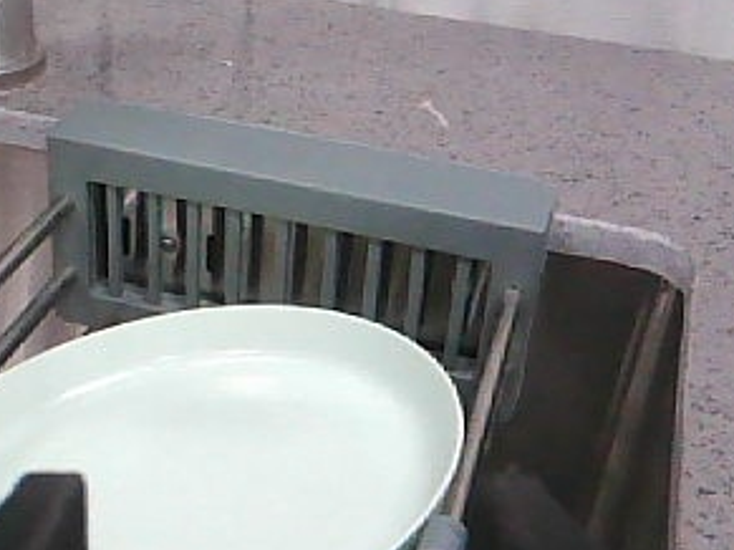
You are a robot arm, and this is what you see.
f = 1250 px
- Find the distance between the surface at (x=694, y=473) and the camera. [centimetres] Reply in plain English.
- The distance from the camera to the surface at (x=694, y=473) is 33.9 cm.
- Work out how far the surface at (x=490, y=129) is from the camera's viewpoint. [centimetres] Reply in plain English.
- From the lens, the surface at (x=490, y=129) is about 50.9 cm away.
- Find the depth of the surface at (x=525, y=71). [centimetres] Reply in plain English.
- Seen from the camera, the surface at (x=525, y=71) lies at a depth of 56.0 cm.
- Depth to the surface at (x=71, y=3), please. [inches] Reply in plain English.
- The distance between the lens and the surface at (x=71, y=3) is 23.3 in.
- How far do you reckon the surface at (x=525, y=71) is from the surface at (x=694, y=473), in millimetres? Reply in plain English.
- The segment joining the surface at (x=525, y=71) and the surface at (x=694, y=473) has a length of 263 mm.
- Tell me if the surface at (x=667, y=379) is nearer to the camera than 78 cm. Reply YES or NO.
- YES
